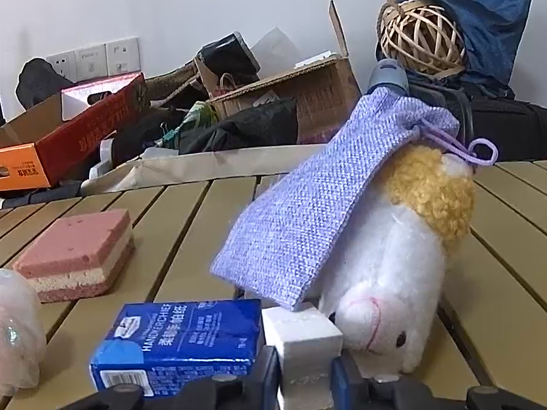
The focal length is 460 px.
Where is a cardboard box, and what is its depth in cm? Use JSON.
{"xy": [325, 90], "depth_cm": 68.7}
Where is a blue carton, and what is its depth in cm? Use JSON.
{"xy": [158, 346], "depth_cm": 18.9}
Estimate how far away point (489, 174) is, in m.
0.50
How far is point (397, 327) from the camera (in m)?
0.17
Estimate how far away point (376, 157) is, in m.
0.19
